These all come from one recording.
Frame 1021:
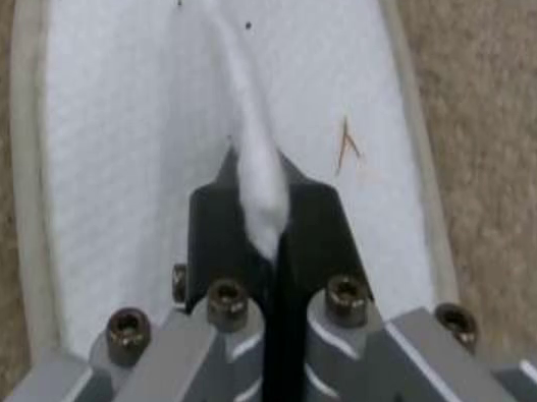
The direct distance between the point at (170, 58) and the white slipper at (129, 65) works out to 1.2 cm.
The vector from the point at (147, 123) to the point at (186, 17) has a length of 2.6 cm.
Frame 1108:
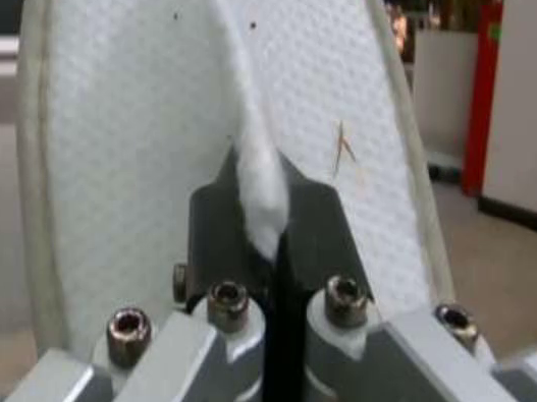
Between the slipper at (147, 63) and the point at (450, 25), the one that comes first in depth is the slipper at (147, 63).
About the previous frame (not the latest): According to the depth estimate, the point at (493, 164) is 15.8 cm from the camera.
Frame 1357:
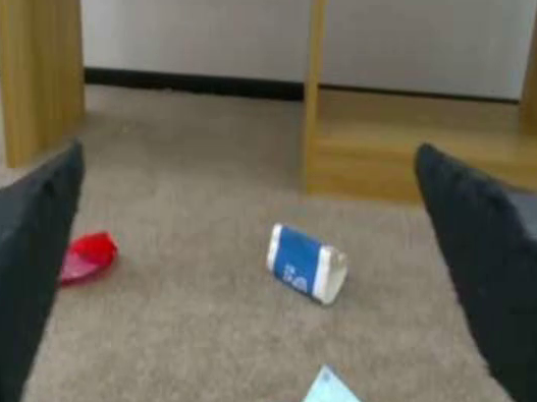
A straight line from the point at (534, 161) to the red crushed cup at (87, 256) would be 87.0 cm long.
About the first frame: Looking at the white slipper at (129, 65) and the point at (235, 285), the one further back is the white slipper at (129, 65).
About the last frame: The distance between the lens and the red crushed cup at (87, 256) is 75.9 cm.
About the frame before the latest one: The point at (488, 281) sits 133.6 cm from the camera.
